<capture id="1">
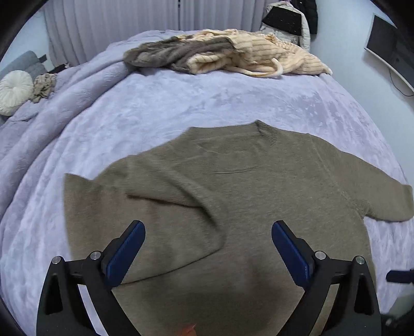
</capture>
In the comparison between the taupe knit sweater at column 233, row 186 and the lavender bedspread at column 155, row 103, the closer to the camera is the taupe knit sweater.
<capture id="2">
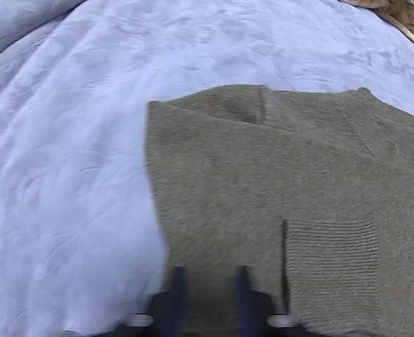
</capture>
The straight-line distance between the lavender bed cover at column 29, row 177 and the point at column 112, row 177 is 0.08 metres.
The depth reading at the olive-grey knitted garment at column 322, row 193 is 0.16 metres.
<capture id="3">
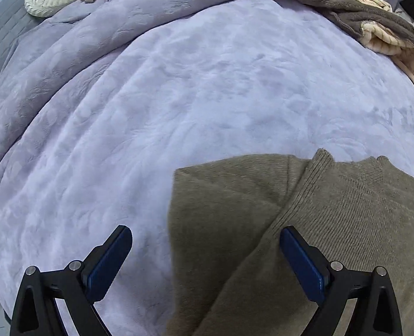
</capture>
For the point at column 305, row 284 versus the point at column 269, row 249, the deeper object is the point at column 269, row 249.
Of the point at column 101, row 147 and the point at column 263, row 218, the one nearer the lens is the point at column 263, row 218.
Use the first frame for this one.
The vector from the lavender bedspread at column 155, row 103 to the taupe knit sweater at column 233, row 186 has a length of 0.25 metres.
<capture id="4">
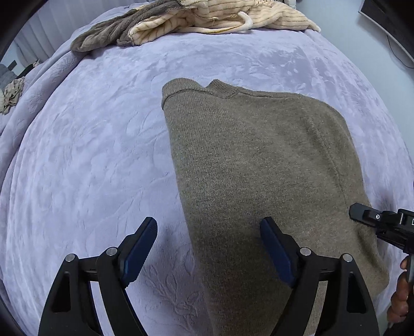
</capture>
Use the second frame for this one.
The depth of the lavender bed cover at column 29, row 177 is 0.16 metres.
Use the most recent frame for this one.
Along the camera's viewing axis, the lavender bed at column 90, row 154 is 0.16 metres out.
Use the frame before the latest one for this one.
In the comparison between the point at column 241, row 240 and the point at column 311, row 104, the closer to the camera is the point at column 241, row 240.
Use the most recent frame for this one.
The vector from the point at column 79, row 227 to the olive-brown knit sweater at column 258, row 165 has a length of 0.21 metres.
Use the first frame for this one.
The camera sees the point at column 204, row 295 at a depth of 0.14 metres.
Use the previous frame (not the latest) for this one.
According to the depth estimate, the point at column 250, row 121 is 0.16 metres from the camera.
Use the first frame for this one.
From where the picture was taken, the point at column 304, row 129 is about 0.28 metres away.
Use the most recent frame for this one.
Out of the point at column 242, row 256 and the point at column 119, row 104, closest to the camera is the point at column 242, row 256.
